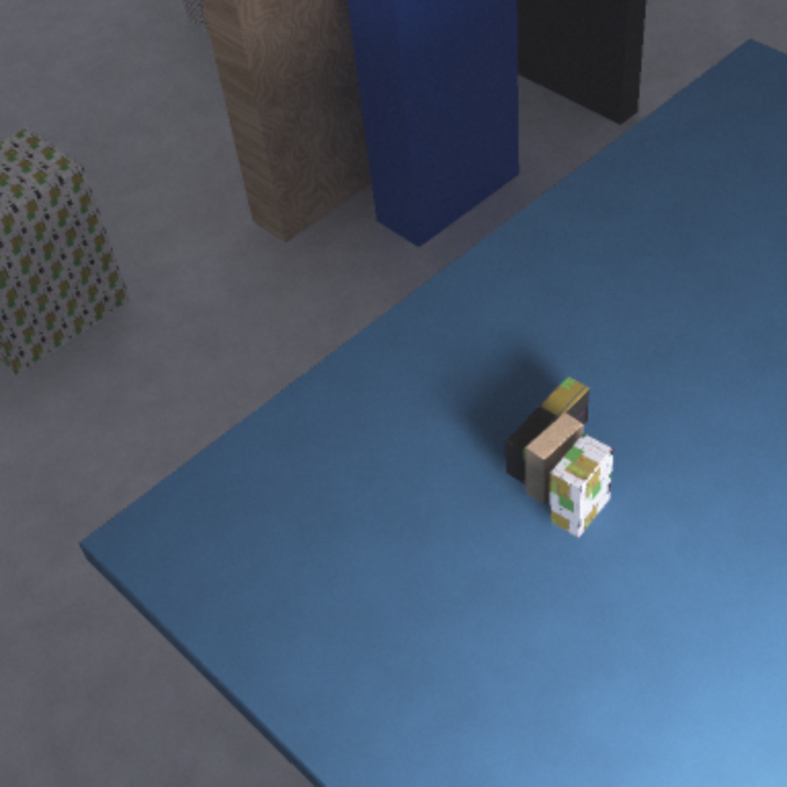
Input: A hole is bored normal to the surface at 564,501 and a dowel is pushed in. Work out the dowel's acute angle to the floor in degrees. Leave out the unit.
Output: 0
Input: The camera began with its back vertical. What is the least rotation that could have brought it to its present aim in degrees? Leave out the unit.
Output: 49
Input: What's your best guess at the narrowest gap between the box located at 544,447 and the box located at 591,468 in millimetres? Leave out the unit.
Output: 9
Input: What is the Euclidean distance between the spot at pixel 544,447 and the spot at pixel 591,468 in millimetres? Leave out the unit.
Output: 48
